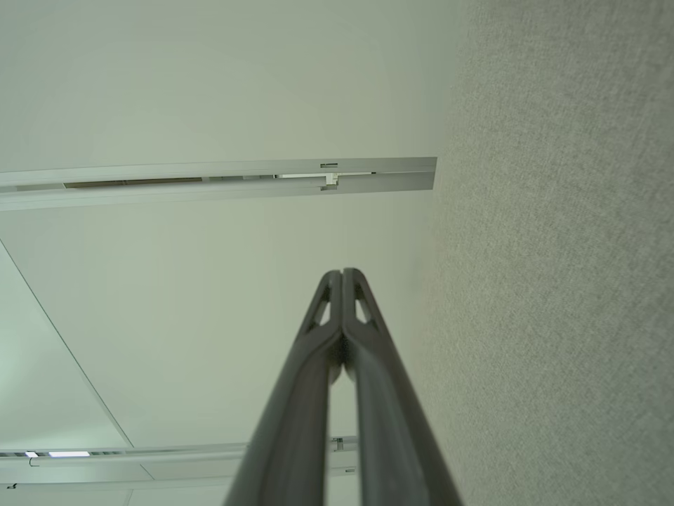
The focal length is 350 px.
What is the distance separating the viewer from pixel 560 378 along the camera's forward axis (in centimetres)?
18.9

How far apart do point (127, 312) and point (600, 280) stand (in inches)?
40.01

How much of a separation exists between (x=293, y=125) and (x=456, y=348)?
512mm

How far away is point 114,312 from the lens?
90.1cm

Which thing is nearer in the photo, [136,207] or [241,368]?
[136,207]

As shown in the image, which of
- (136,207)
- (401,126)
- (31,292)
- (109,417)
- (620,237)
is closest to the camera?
(620,237)

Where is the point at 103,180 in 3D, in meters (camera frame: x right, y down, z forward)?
(-0.494, -0.154, 0.714)

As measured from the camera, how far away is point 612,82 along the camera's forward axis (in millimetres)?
149

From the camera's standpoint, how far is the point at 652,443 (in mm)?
139

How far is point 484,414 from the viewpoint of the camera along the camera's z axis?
0.28 meters

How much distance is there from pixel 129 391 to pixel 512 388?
3.941ft

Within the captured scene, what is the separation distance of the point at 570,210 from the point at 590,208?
1.2cm

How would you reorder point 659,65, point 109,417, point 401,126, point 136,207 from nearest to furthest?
point 659,65 < point 401,126 < point 136,207 < point 109,417

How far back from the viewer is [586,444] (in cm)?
17.4

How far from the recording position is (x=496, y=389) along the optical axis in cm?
25.5

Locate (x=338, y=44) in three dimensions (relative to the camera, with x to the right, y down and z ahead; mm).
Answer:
(2, -360, 592)

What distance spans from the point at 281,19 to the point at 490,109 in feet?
1.54

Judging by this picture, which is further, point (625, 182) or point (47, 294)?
point (47, 294)

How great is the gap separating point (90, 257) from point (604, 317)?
37.90 inches

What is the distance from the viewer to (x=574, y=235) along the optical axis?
17.5 centimetres

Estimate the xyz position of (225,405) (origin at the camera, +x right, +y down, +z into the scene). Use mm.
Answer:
(-370, 508, 1142)

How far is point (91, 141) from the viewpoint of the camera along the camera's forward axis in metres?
0.66

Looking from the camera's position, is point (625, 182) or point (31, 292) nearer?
point (625, 182)
